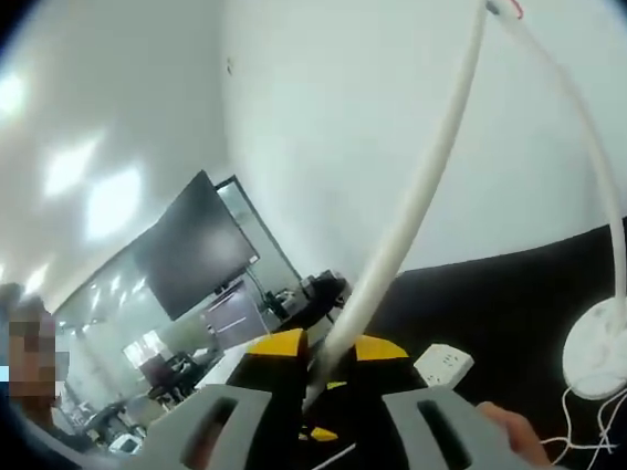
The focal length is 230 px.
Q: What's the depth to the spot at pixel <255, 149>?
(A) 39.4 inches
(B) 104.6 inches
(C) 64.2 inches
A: (C)
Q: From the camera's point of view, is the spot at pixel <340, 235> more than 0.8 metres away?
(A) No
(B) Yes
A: (B)
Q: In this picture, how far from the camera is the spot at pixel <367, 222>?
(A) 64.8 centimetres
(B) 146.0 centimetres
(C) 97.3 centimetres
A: (C)
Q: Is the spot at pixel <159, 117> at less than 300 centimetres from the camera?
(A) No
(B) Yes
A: (B)
